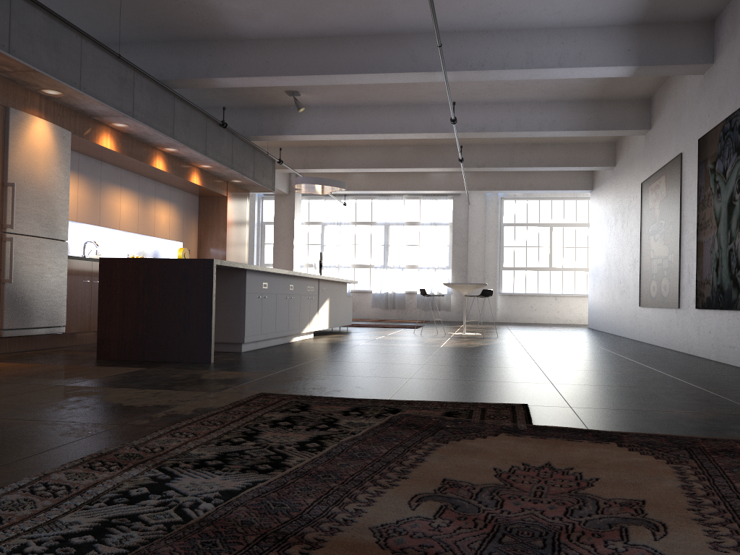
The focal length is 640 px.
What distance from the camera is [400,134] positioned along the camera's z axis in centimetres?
1101

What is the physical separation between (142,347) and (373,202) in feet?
46.9

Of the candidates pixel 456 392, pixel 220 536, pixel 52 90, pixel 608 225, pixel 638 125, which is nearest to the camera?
pixel 220 536

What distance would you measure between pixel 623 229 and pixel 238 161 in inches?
288

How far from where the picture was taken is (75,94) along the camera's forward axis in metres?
6.75

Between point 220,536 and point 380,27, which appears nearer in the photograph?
point 220,536

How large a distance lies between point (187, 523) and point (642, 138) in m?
11.0

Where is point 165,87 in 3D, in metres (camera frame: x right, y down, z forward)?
(-2.98, -2.62, 8.22)

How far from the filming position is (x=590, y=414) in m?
3.59

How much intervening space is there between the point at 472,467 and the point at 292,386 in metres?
2.41

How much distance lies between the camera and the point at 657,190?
32.4 feet

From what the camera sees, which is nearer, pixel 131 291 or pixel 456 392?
pixel 456 392

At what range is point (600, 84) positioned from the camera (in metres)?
9.79

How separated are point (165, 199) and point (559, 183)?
9.81 metres

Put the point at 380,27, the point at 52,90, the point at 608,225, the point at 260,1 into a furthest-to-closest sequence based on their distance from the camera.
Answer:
the point at 608,225 > the point at 380,27 > the point at 260,1 > the point at 52,90

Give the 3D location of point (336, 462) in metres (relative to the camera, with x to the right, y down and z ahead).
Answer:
(-0.22, 0.62, 2.31)

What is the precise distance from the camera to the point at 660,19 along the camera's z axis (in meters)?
7.51

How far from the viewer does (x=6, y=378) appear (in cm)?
457

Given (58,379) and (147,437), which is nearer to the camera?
(147,437)

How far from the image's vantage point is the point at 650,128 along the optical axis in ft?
34.1

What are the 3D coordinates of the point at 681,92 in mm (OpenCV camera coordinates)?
(3897, -2739, 8792)

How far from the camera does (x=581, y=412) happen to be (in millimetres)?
3628

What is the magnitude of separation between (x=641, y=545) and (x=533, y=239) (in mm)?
18163
